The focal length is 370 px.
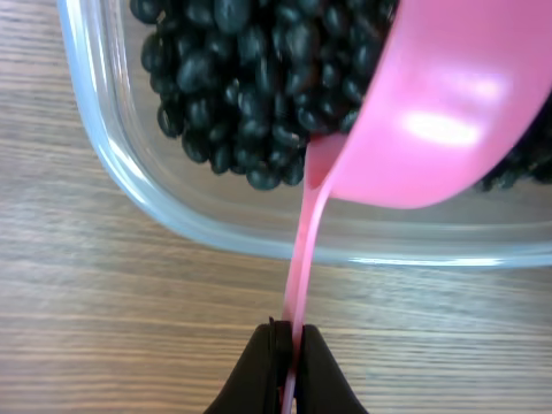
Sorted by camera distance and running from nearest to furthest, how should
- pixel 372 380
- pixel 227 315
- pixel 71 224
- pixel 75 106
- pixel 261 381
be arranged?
pixel 261 381
pixel 75 106
pixel 71 224
pixel 227 315
pixel 372 380

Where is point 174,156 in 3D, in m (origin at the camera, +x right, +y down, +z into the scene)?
(-0.044, -0.022, 0.163)

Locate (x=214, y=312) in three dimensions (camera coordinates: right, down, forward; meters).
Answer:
(-0.034, 0.058, 0.207)

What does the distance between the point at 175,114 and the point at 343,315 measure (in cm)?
15.3

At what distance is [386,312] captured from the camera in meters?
0.212

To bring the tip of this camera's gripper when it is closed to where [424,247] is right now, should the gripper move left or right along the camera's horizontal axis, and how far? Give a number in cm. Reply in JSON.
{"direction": "right", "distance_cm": 7.5}

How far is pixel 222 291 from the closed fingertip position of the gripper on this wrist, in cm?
11.0

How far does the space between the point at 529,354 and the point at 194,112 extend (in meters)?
0.259

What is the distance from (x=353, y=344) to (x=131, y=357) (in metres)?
0.131

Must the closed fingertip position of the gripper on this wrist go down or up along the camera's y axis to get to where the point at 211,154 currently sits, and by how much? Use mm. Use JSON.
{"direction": "up", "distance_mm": 50}

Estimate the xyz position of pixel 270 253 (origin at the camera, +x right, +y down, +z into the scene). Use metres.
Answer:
(-0.002, 0.024, 0.189)

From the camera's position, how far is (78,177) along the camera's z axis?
0.548 feet

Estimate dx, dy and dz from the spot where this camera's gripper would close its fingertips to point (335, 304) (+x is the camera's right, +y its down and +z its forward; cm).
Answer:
(3.0, 2.0, 11.3)

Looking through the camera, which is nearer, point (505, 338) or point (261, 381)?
point (261, 381)

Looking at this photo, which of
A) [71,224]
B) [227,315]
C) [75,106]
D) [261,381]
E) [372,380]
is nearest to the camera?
[261,381]

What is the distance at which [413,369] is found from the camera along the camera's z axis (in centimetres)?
23.6

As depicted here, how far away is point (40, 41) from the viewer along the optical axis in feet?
0.463

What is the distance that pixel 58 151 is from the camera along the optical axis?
0.529 ft

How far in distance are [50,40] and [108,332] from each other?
0.492 ft

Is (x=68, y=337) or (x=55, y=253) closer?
(x=55, y=253)

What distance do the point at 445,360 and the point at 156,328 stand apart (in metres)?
0.179

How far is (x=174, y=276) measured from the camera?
194 millimetres

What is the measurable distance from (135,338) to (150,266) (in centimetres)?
5.3

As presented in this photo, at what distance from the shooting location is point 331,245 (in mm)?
189

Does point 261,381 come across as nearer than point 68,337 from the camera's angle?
Yes

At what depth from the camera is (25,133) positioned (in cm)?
15.7

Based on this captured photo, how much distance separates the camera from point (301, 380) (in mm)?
70
